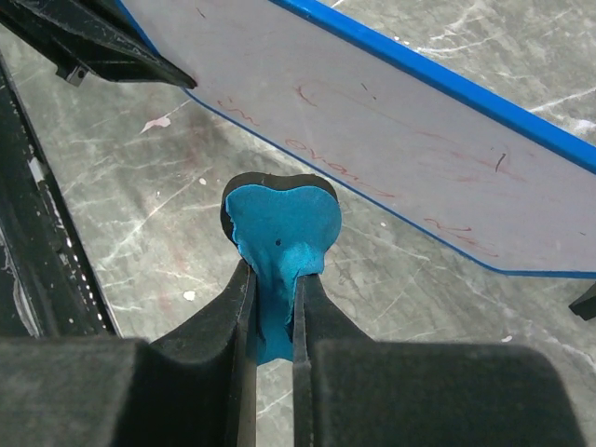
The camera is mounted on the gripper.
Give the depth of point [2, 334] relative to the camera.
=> around 15.1 inches
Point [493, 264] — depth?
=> around 11.9 inches
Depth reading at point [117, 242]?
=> around 15.2 inches
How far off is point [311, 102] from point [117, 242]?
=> around 10.4 inches
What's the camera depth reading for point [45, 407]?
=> around 1.3 inches
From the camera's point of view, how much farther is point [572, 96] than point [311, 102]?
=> around 5.0 inches
